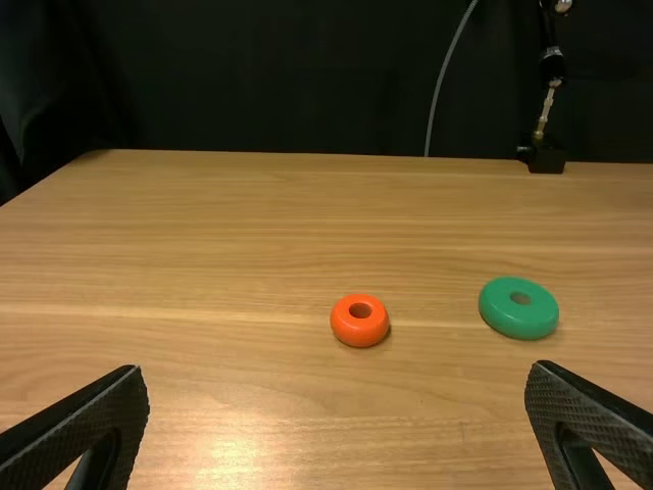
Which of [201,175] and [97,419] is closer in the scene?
[97,419]

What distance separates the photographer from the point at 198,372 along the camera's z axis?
271 millimetres

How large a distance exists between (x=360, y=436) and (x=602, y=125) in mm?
701

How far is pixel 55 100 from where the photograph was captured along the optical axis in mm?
574

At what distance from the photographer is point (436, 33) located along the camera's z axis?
0.595m

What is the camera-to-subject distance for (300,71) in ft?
2.079

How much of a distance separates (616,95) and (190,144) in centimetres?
72.4

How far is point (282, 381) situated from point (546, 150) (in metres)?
0.487

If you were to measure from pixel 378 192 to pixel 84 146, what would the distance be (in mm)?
466

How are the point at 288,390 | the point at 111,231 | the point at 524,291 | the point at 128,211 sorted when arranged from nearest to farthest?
the point at 288,390 → the point at 524,291 → the point at 111,231 → the point at 128,211

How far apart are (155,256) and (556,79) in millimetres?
556

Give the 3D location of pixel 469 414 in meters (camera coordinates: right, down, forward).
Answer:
(0.087, 0.106, 0.245)

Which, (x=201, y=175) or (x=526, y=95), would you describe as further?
(x=526, y=95)

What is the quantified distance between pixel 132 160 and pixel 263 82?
0.783 ft

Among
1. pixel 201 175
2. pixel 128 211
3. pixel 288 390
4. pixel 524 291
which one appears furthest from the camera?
pixel 201 175

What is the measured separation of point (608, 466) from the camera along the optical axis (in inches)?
8.15

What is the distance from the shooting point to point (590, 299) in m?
0.336

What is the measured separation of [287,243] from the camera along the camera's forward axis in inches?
15.90

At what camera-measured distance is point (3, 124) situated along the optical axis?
57.2 centimetres

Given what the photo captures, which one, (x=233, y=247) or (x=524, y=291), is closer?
(x=524, y=291)

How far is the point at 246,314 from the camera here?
317mm

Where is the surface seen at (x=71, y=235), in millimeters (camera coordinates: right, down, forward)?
(-269, -8, 412)

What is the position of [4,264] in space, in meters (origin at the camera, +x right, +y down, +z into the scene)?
(-0.304, 0.020, 0.369)
